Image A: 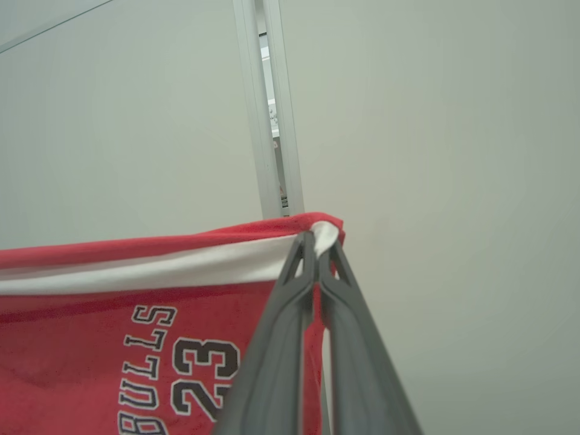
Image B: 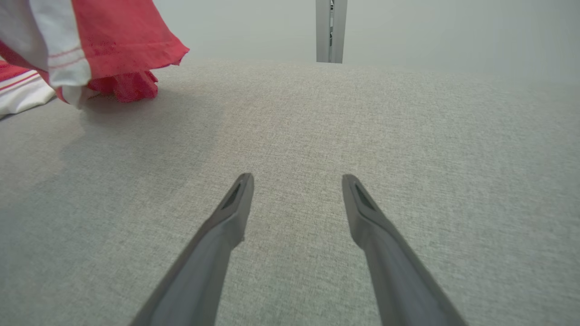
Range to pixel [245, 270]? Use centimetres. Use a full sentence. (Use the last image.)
The depth of pixel [245, 270] is 13.1 cm.

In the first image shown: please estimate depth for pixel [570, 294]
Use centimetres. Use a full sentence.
Pixel [570, 294] is at a depth of 43.5 cm.

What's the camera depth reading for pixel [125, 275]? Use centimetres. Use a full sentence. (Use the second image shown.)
Relative to the camera, pixel [125, 275] sits at a depth of 13.6 cm.

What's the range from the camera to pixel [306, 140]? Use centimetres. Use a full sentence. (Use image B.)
The range from the camera to pixel [306, 140] is 19.9 cm.

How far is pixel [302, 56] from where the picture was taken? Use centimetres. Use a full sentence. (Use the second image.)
In camera coordinates, pixel [302, 56] has a depth of 64.5 cm.

